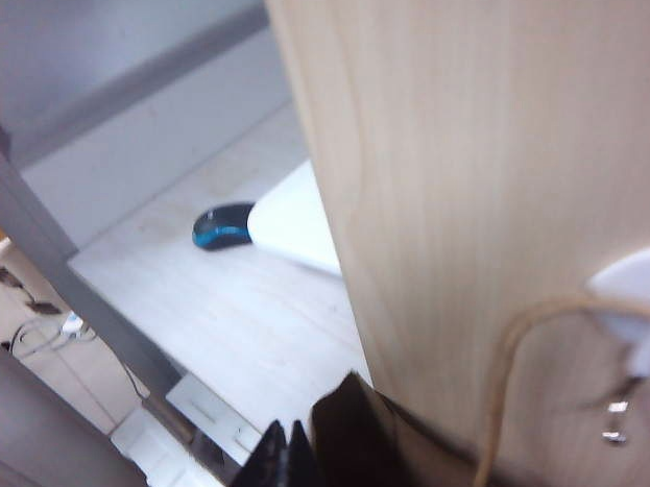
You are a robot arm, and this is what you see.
**Question:** Please tell me the depth of the surface at (443, 212) as seen from the camera.
**Answer:** approx. 4.6 inches

**Question:** Judge whether the white hook at (628, 295) lies more than 2 inches away from the camera.
**Answer:** yes

**Question:** Q: distance between the white hook at (628, 295) and the surface at (443, 212)?
**Answer:** approx. 1.7 inches

**Question:** Does the surface at (35, 322) appear closer to the camera than the surface at (5, 406) in this picture?
**Answer:** no

**Question:** Which one is farther, camera-wise: the surface at (207, 458) or the surface at (593, 300)?
**Answer:** the surface at (207, 458)

**Question:** Find out if the surface at (139, 18) is farther than 40 inches from the camera
**Answer:** no

